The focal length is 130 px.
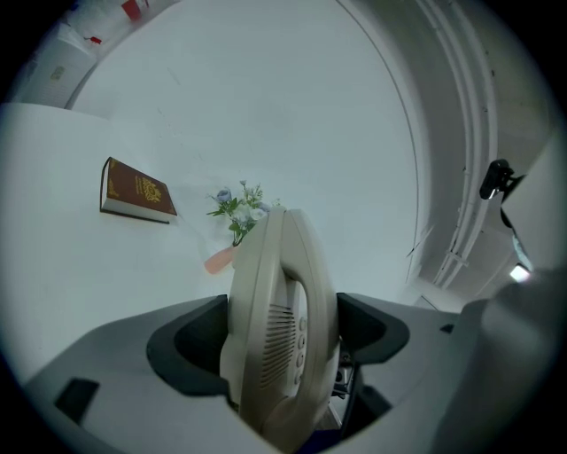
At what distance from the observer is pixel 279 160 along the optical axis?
483 millimetres

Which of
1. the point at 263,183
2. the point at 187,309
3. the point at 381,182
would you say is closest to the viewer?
the point at 187,309

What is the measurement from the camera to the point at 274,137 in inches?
17.51

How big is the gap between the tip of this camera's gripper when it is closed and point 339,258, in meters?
0.766

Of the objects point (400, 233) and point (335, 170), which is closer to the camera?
point (335, 170)

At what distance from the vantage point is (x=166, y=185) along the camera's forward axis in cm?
39.1

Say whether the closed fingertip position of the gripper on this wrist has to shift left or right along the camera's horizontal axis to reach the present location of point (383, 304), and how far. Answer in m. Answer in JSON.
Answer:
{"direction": "right", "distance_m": 0.059}

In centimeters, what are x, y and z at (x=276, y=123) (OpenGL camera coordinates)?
(-2.0, 38.9, -42.6)

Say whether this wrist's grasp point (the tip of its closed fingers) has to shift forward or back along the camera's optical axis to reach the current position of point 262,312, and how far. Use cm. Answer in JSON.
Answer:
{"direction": "back", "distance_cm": 2.6}

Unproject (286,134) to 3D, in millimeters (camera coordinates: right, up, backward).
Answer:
(17, 357, -451)

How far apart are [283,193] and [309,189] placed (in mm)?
121

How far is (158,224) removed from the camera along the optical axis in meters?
0.313

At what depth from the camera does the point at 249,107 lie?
0.378 meters

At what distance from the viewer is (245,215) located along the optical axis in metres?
0.348

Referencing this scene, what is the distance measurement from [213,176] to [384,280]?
166.7 centimetres

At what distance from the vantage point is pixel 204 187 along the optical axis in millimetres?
439

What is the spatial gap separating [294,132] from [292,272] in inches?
21.33

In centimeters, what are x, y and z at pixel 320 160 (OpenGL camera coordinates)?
(16.3, 28.9, -52.4)

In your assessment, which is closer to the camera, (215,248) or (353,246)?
(215,248)

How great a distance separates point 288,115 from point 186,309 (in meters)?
0.606

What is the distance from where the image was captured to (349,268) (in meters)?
0.849

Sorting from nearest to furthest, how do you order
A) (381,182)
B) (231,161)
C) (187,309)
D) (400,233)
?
1. (187,309)
2. (231,161)
3. (381,182)
4. (400,233)

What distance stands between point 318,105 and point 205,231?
0.699 meters

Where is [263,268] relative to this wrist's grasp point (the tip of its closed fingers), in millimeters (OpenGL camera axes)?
(-22, 24, 14)

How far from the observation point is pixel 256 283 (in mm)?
93

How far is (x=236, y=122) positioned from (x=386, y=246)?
1.247 meters
